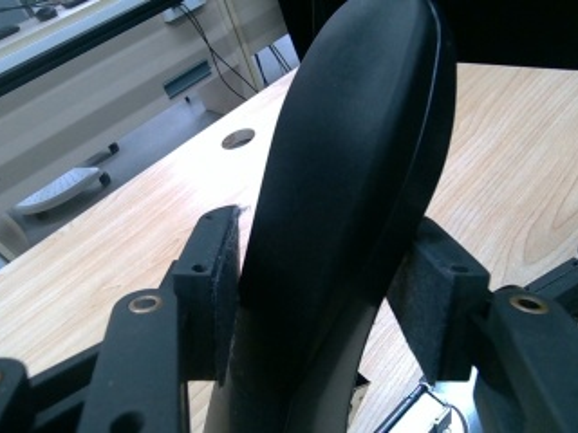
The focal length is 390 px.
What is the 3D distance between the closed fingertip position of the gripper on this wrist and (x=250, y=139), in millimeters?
432

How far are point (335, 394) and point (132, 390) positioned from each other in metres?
0.053

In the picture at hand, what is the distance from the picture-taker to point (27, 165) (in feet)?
4.217

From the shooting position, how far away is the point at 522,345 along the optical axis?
0.060m

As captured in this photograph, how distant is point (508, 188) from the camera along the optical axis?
330 millimetres

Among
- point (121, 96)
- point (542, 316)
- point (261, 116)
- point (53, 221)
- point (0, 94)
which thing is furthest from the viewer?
point (53, 221)

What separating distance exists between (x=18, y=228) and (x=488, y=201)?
2.015 m

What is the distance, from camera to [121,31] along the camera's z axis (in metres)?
1.045

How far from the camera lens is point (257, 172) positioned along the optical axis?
1.513 ft

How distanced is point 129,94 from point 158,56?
179 millimetres

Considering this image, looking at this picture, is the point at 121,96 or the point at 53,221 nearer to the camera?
the point at 121,96

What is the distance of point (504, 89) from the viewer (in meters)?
0.438

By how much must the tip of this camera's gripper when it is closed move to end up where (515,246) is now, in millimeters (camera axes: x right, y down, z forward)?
(158, 14, 174)

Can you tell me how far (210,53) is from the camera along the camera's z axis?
5.109 ft

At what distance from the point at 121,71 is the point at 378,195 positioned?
154.5cm

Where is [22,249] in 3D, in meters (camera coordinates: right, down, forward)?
(-1.036, 0.130, 1.468)

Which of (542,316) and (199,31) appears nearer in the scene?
(542,316)

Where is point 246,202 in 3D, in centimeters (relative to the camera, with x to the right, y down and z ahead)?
(-4.6, -1.5, 42.3)

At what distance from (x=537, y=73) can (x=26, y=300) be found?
24.12 inches

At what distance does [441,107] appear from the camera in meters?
0.075

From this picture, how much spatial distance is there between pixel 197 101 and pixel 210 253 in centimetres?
238.3

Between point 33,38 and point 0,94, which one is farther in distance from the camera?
point 33,38

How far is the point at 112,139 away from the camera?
1478 mm

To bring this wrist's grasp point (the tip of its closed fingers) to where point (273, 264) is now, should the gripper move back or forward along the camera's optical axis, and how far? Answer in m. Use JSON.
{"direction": "back", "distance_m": 0.025}

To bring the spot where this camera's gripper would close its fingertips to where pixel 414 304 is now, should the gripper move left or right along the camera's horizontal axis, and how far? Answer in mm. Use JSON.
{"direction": "right", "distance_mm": 23}

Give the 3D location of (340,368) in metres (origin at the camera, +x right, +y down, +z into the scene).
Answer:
(0.011, 0.034, 0.087)

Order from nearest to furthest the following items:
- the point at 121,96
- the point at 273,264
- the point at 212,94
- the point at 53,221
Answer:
the point at 273,264, the point at 121,96, the point at 53,221, the point at 212,94
